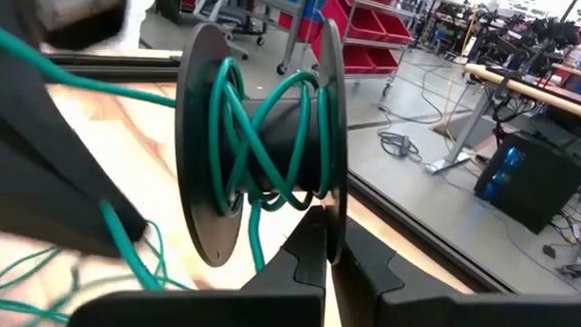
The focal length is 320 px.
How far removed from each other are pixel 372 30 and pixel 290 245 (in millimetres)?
3390

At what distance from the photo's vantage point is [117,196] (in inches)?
3.51

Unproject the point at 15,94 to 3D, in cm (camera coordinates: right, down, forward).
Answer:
(-7.1, -1.8, 8.4)

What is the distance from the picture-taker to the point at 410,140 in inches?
110.74

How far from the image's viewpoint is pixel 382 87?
405.9cm

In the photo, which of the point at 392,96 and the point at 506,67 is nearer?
the point at 506,67

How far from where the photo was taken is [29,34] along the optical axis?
0.326ft

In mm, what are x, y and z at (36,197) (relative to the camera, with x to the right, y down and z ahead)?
(-61, 8, 78)

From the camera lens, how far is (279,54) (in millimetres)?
4170

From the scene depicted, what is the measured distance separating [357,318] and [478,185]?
2510 mm

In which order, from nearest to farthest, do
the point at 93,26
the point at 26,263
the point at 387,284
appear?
the point at 387,284 < the point at 93,26 < the point at 26,263

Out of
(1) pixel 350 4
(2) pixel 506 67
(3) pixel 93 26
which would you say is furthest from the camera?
(1) pixel 350 4

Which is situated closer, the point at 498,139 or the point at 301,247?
the point at 301,247

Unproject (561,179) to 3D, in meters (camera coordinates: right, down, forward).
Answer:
(1.596, 0.097, 1.840)

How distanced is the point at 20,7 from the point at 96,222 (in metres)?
0.066

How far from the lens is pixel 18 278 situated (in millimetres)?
224

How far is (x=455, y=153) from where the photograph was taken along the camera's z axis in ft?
8.294

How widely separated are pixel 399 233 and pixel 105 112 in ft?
1.359

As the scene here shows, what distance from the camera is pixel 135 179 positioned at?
1.118ft

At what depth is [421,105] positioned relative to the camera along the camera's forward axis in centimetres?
385.0

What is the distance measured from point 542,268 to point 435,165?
3.136 ft

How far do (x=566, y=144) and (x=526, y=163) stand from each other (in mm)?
226

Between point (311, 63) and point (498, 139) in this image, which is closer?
point (498, 139)
